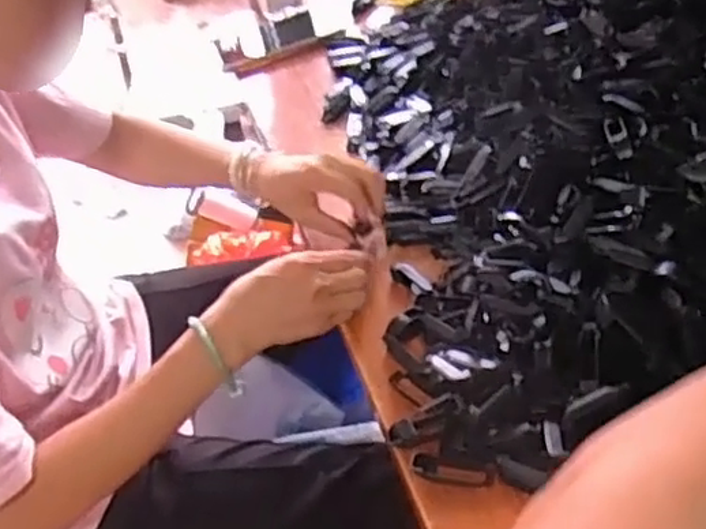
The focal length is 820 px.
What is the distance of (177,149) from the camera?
860mm

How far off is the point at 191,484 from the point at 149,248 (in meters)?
1.089

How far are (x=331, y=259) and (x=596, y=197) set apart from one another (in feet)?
0.703

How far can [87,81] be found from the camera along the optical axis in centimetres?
218.7

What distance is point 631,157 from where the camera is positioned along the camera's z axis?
0.615 metres

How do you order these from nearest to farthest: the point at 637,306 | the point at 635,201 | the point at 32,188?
the point at 637,306 → the point at 635,201 → the point at 32,188

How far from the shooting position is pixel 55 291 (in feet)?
2.662

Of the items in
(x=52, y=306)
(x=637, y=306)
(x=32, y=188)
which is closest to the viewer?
(x=637, y=306)

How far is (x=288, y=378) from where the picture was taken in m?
1.012

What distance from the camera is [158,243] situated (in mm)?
1802

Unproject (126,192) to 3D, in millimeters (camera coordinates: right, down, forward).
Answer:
(-520, -166, 1963)

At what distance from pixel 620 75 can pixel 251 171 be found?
343mm

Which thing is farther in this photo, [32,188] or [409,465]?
[32,188]

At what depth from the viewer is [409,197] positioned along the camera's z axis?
772 mm

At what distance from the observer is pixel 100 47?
2.532 metres

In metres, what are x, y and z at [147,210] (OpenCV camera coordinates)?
(-0.459, -0.122, 1.912)

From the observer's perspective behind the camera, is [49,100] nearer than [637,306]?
No

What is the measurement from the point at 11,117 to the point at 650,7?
0.571 m

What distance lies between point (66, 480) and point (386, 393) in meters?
0.240

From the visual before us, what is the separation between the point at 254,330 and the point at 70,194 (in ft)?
4.843

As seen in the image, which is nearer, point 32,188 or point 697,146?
point 697,146

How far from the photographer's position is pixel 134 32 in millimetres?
2650

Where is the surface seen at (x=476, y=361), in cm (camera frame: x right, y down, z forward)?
(9.2, 7.2, 60.4)
